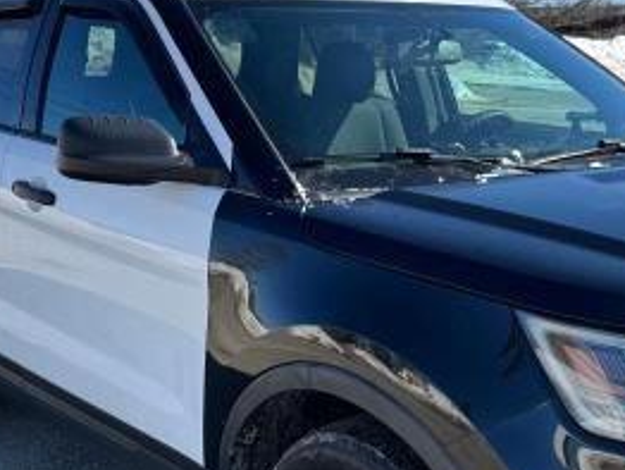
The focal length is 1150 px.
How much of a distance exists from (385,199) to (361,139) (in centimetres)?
44

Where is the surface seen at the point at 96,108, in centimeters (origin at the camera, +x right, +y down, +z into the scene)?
(-65, -38, 364)

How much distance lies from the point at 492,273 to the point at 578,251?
20 centimetres

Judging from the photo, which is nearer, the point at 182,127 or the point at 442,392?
the point at 442,392

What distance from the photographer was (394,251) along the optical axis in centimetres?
250

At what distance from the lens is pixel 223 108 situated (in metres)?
3.10

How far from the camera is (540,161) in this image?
3.28m

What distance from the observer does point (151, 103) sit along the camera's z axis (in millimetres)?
3353

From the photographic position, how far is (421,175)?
3042 millimetres

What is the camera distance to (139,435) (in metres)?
3.38

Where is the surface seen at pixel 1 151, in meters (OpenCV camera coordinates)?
(-1.04, -0.27, 4.03)

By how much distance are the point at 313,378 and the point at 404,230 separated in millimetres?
398

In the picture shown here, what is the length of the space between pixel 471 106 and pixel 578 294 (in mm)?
1571

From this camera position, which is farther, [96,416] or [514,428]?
[96,416]

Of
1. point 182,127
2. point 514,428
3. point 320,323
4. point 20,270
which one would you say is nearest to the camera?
point 514,428

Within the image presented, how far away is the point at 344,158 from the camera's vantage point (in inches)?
122

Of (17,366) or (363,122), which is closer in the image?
(363,122)

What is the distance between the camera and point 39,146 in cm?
383

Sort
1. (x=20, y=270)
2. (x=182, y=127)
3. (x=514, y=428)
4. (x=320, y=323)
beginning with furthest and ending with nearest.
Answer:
(x=20, y=270) → (x=182, y=127) → (x=320, y=323) → (x=514, y=428)

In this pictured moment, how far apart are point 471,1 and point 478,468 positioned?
7.76 feet

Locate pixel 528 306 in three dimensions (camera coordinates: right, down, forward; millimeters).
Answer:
(417, 137, 2197)

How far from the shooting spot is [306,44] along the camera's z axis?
3.42 meters

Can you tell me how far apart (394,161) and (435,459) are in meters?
1.06
